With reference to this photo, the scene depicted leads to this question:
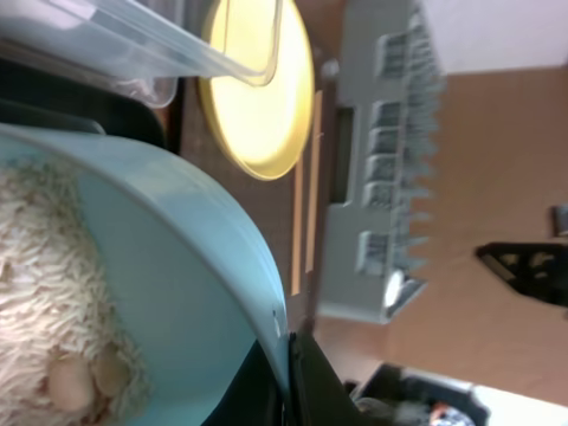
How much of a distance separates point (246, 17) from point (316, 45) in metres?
0.16

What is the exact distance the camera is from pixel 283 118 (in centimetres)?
43.3

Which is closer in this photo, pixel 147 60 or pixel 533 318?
pixel 147 60

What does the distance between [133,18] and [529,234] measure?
102.7 centimetres

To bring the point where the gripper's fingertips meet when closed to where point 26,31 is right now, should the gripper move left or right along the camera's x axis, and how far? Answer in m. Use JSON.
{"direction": "left", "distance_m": 0.115}

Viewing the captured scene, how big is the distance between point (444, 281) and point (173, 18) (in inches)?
37.55

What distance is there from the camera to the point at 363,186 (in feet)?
1.83

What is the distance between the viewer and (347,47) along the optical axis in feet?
1.89

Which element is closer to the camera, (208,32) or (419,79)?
(208,32)

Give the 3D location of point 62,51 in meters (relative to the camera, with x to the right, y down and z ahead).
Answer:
(-0.115, -0.083, 0.196)

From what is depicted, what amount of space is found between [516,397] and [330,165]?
0.82 metres

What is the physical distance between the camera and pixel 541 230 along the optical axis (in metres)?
0.92

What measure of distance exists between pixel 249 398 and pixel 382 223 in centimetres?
50.2

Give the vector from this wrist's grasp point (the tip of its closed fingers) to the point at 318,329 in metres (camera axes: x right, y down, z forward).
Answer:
(0.056, 0.145, 0.496)

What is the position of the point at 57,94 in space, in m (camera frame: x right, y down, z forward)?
(-0.121, -0.063, 0.202)

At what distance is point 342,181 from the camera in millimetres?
574

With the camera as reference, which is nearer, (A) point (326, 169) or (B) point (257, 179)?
(B) point (257, 179)

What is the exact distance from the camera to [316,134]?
51.5cm

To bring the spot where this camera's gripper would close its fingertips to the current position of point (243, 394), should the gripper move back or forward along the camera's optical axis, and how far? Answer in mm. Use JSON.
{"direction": "back", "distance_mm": 30}

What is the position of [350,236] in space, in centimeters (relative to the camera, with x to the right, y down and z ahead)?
(9.8, 3.4, 56.4)

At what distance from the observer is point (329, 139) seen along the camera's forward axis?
1.814ft

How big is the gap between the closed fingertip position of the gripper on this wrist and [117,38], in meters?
0.15

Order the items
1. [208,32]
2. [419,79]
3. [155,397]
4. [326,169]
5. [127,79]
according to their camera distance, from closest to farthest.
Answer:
[155,397], [127,79], [208,32], [326,169], [419,79]

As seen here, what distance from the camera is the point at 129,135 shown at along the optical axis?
239mm

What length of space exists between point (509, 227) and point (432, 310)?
0.942 ft

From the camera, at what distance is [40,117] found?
0.21 meters

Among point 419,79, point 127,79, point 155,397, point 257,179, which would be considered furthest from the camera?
point 419,79
